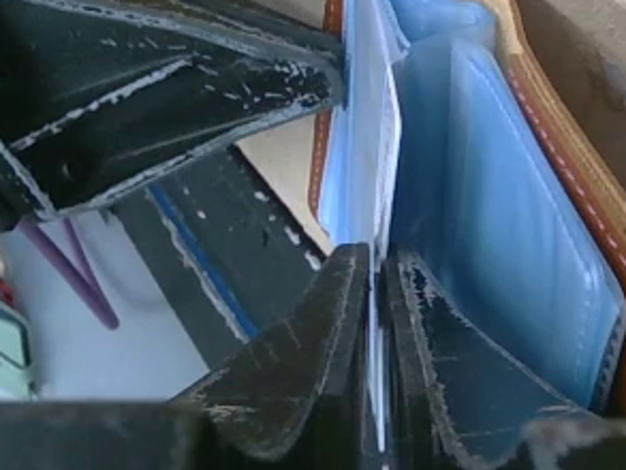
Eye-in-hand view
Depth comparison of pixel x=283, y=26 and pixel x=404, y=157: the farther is pixel x=283, y=26.
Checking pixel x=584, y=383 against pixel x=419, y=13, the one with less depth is pixel x=584, y=383.
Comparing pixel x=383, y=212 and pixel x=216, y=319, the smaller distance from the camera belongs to pixel x=383, y=212.
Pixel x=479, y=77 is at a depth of 14 cm.
